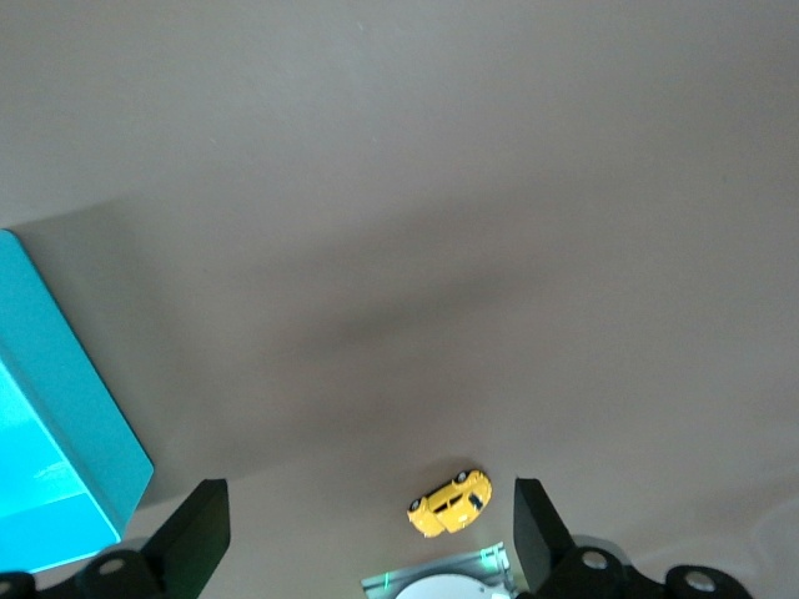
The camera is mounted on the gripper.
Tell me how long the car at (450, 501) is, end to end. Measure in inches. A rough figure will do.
It comes to about 4 in.
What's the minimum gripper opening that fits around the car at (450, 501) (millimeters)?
My estimate is 51 mm.
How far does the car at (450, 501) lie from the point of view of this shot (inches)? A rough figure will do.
The depth is 22 in.
